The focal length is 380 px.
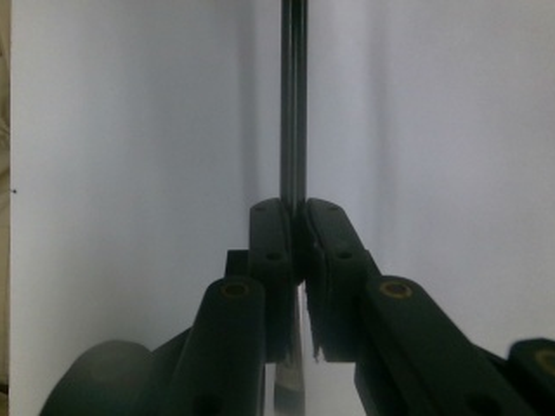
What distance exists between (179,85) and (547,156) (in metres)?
0.166

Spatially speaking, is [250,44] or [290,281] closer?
[290,281]

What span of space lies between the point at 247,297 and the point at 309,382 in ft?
0.386

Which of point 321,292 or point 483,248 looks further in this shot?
point 483,248

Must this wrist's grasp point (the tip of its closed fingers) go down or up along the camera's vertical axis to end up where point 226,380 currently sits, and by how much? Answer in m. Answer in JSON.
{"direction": "down", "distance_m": 0.017}

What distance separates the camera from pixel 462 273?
16.8 cm

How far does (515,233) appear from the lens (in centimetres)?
16.8

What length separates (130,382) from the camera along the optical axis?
0.052 meters

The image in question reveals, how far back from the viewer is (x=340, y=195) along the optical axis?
0.555 ft

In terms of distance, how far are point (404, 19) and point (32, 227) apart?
0.195 meters

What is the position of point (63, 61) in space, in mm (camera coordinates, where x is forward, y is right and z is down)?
(171, -100, -69)

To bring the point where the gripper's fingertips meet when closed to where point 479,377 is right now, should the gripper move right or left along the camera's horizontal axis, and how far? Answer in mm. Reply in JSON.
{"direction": "right", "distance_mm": 23}

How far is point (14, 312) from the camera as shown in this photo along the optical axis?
16.8cm

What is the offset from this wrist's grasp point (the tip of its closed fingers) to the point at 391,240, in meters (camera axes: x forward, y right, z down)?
(0.056, 0.046, 0.008)

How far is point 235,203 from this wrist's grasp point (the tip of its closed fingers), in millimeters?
62

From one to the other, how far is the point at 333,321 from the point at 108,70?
6.16 inches

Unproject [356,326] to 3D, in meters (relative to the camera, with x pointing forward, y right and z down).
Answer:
(0.077, 0.016, 0.024)

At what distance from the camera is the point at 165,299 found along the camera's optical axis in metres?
0.168

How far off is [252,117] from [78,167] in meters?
0.083

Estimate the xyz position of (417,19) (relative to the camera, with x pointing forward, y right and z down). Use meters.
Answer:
(0.171, 0.062, -0.084)

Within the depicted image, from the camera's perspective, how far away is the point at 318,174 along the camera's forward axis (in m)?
0.169

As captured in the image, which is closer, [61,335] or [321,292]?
[321,292]

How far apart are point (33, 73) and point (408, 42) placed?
6.81 inches

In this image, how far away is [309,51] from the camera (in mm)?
171

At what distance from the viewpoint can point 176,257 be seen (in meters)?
0.169
